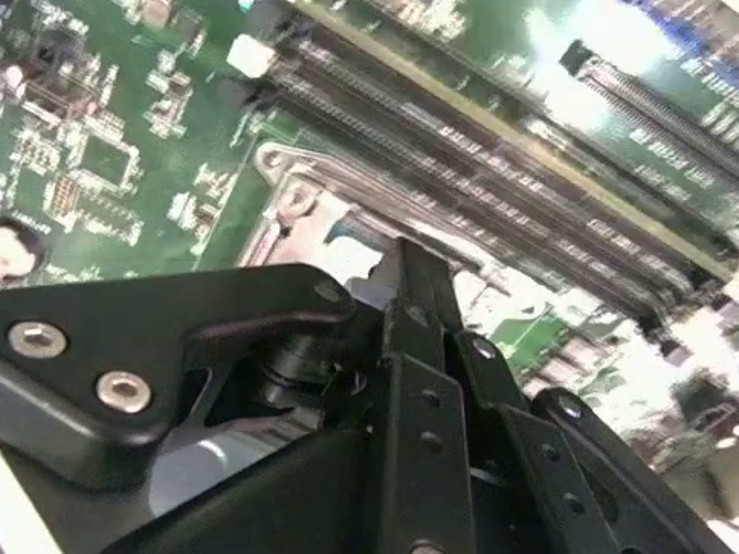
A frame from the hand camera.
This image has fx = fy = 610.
**Question:** Let me know the depth of the spot at [437, 118]. Use mm.
**Answer:** 172 mm

**Question:** Give me the direct distance from the spot at [416, 267] to the spot at [437, 118]. Use mm.
**Answer:** 47 mm

**Question:** depth of the spot at [283, 96]
Use mm.
**Answer:** 173 mm

**Question:** What's the spatial distance between the spot at [38, 132] and the spot at [283, 96], in mm?
**Answer:** 82 mm

**Question:** What's the depth of the spot at [196, 222] in this frame, in mm?
**Answer:** 200 mm

